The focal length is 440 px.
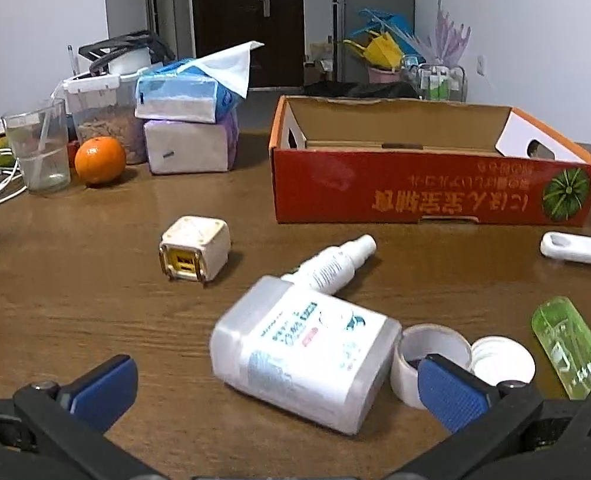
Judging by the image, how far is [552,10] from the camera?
3.698 ft

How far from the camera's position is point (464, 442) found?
7.1 centimetres

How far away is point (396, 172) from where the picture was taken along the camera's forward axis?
0.371 m

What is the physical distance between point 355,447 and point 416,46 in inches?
97.39

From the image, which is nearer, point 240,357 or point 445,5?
point 240,357

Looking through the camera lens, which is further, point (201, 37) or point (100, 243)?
point (201, 37)

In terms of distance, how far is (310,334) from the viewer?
0.213 m

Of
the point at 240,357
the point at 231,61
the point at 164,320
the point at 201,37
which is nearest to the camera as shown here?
the point at 240,357

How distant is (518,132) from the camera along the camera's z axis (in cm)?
53.2

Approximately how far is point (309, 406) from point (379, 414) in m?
0.044

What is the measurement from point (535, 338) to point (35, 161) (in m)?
0.548

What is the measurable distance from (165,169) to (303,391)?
0.388 m

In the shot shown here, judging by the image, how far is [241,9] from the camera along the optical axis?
4.257 meters

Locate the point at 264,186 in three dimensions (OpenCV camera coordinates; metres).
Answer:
(-0.033, -0.058, 0.477)

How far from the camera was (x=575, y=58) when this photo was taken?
1.057 m

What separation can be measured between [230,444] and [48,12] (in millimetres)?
2973

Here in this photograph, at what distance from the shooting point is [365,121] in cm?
57.5

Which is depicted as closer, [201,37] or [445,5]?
[445,5]

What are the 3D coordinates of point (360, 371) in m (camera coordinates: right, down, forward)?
(0.030, 0.060, 0.194)

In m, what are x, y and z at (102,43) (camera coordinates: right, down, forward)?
(-0.251, -0.260, 0.499)

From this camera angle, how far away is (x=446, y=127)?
57.5 cm

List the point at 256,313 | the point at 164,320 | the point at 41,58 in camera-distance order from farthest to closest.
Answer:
the point at 41,58 > the point at 164,320 > the point at 256,313

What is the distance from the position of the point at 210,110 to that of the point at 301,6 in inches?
175.80
